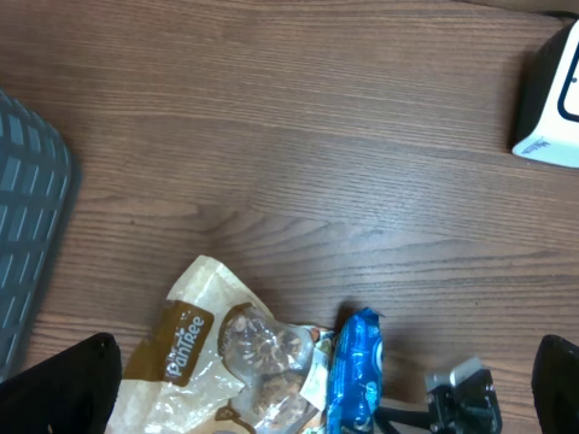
Q1. How far into the scene is the point at column 440, row 380, counting from the camera, in cm?
A1. 26.6

Q2. Please identify which of the point at column 560, row 119 and the point at column 199, row 132 is nearest the camera.
A2. point at column 560, row 119

Q3. Need to know the nearer one: the point at column 352, row 146 or the point at column 34, row 132.
A3. point at column 34, row 132

